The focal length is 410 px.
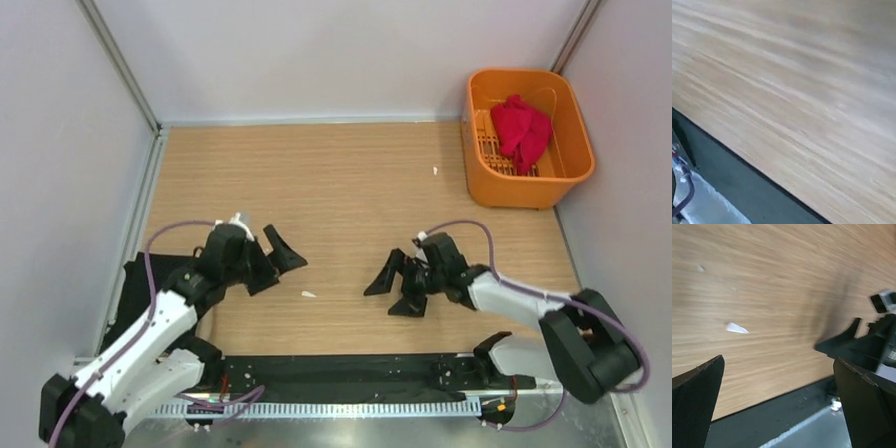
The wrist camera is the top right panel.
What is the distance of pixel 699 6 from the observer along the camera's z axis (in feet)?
0.740

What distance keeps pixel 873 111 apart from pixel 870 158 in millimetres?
29

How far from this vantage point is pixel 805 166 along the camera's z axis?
0.235m

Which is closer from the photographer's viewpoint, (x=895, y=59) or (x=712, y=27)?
(x=895, y=59)

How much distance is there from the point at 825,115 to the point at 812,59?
30 millimetres

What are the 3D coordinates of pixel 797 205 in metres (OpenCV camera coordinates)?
(0.009, 0.065, 0.283)

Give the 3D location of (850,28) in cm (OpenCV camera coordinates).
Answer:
(2.2, -2.8, 13.6)

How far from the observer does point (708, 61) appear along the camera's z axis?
26.5cm

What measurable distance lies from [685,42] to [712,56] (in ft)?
0.121

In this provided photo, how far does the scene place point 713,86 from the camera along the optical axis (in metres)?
0.285

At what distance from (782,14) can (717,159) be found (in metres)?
0.247

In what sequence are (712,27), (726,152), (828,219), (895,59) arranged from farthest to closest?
(726,152) → (828,219) → (712,27) → (895,59)

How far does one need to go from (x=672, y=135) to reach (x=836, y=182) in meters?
0.294

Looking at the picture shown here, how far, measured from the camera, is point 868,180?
186 millimetres

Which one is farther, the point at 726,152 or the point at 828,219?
the point at 726,152

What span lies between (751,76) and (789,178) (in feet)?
0.262

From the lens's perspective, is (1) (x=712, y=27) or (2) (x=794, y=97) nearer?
(2) (x=794, y=97)

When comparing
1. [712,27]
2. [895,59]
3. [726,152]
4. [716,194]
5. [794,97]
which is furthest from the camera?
[716,194]

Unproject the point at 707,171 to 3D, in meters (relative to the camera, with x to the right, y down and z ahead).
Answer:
(-0.084, 0.065, 0.450)

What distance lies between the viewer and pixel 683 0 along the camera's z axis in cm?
23.9

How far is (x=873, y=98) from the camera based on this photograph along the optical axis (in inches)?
5.82

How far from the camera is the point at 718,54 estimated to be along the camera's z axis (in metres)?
0.243

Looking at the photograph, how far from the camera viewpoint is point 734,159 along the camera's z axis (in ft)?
1.124
